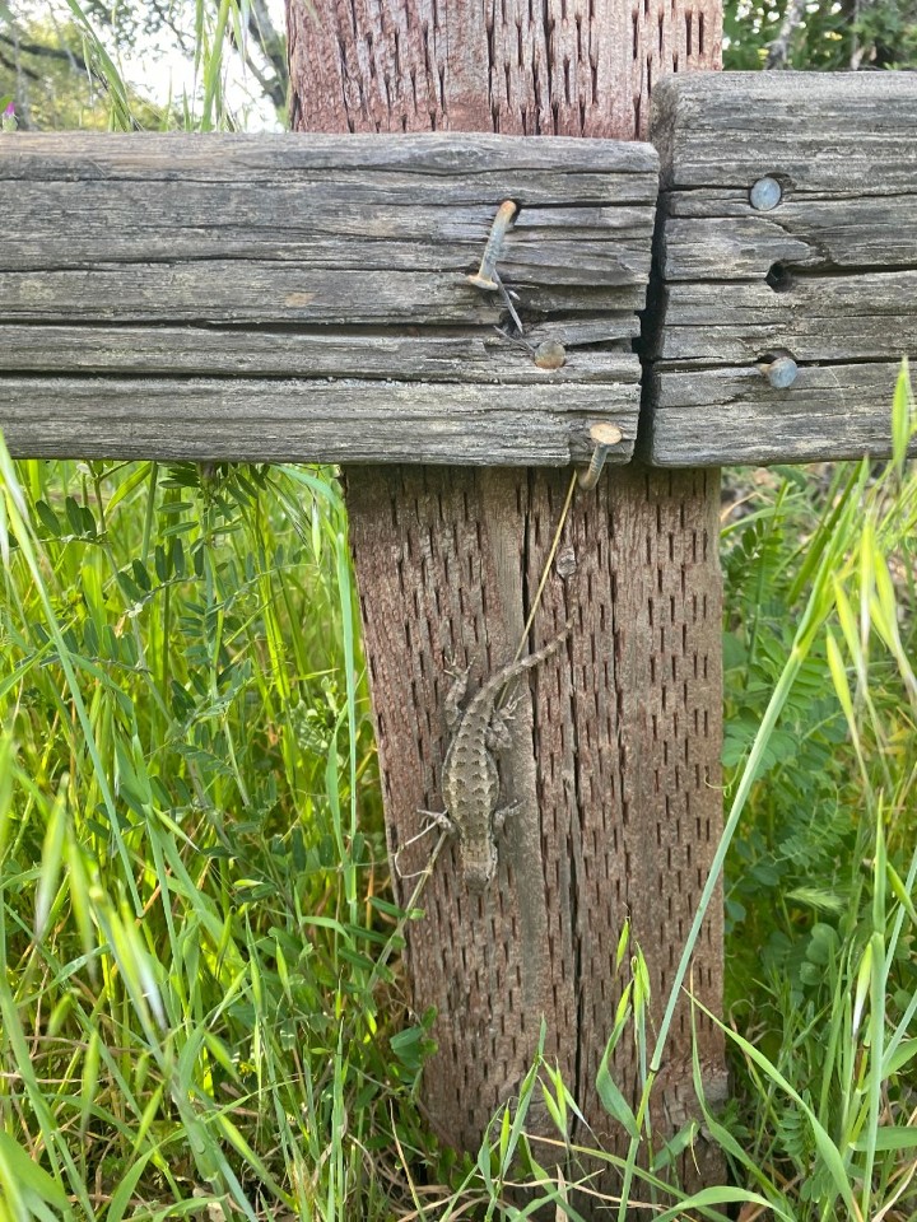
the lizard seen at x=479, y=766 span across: 0.020 meters.
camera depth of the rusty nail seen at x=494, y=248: 0.412 meters.
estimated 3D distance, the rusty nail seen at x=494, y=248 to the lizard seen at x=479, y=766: 0.195 meters.
